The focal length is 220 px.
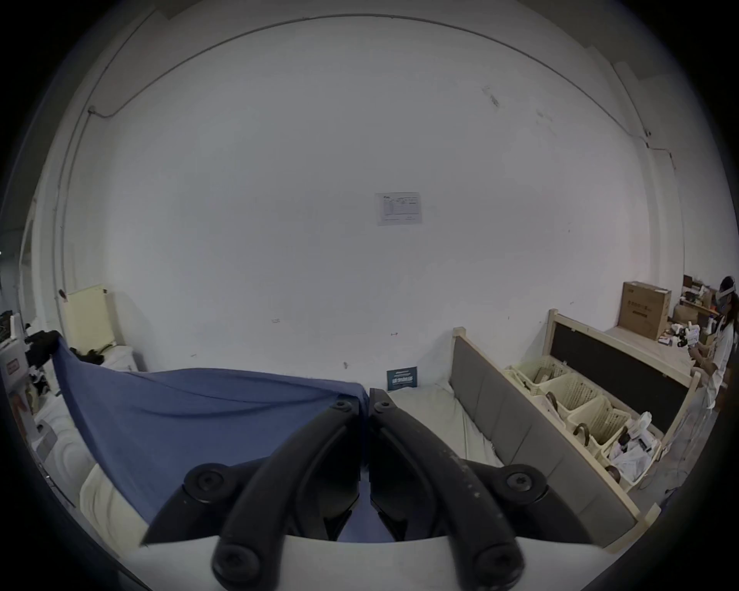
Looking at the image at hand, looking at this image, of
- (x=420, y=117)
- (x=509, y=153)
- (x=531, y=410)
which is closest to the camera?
(x=531, y=410)

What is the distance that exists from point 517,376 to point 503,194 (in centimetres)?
111.9

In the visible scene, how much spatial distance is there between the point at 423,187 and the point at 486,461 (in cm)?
121.5

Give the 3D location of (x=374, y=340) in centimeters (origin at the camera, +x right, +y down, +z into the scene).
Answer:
(2.6, 22.8, 111.8)

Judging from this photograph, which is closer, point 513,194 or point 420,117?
point 420,117

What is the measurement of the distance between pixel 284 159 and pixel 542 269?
1.649 metres

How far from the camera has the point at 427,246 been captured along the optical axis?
104.5 cm

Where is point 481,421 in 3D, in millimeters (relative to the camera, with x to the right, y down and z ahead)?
(459, 515, 725)

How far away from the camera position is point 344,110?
0.855 meters

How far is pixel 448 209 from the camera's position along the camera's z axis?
101.6 centimetres

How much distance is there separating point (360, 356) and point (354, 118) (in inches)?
49.25

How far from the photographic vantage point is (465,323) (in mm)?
1147

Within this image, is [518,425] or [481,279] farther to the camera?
[481,279]

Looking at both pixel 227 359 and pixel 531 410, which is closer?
pixel 531 410

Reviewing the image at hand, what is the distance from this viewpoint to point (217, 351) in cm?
105.4

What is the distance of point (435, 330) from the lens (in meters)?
1.137

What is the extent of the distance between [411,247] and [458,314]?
17.81 inches

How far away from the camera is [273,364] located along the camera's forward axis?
1.095 metres

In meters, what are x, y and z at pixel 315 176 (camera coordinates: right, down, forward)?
(-0.260, -0.573, 0.928)

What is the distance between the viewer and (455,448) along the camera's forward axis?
0.667m

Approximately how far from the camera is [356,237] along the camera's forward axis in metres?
1.009

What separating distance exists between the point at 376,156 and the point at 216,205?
862mm

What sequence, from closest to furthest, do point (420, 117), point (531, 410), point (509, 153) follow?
point (531, 410) < point (420, 117) < point (509, 153)
